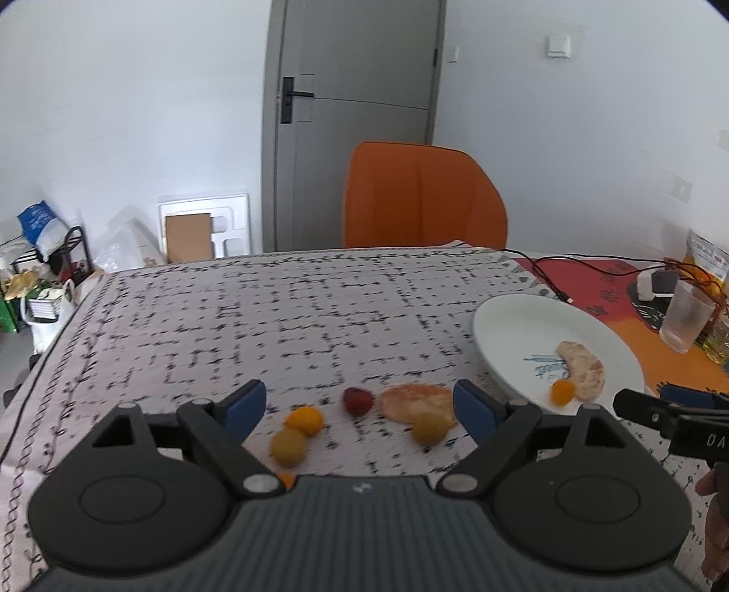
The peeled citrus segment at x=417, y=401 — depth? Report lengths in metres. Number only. 0.26
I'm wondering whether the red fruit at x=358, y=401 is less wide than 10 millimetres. No.
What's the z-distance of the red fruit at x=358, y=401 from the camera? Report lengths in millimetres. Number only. 257
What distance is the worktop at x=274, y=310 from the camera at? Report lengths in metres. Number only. 0.38
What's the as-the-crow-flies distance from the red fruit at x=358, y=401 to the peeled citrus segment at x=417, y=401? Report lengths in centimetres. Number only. 5
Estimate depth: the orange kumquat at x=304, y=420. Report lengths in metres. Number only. 0.23
